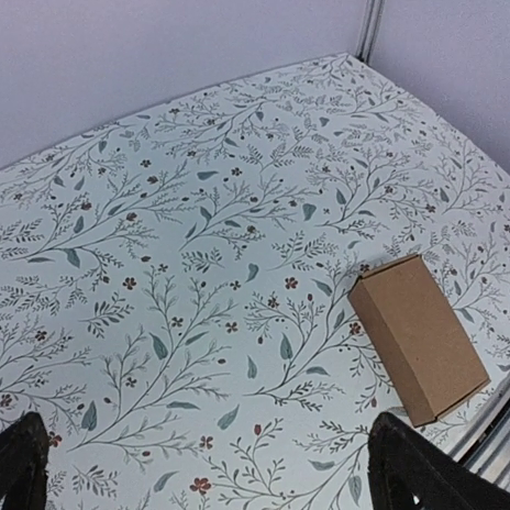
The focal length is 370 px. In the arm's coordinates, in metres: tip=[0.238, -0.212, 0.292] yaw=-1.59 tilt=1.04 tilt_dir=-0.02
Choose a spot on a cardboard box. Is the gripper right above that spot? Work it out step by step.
Cardboard box: at (434, 367)
Going straight down, the gripper lands at: (206, 465)
Offset right in the image ≈ 0.239 m
Offset up in the image ≈ 0.075 m
Image right, in the arm's axes = (cos(yaw), sin(yaw)) = (cos(-1.59), sin(-1.59)) = (-0.019, -1.000)
Image up, in the arm's axes = (-sin(yaw), cos(yaw)) = (1.000, -0.019)
Move = offset right × image right + offset up × image up = 0.239 × (-0.019, -1.000) + 0.075 × (1.000, -0.019) = (0.070, -0.240) m
Target = tip + move = (0.238, -0.212) + (0.070, -0.240) = (0.308, -0.452) m
Length of the move = √(0.070² + (-0.240)²) = 0.250 m
Lined up (within 0.02 m)? 0.250 ≥ 0.02, so no
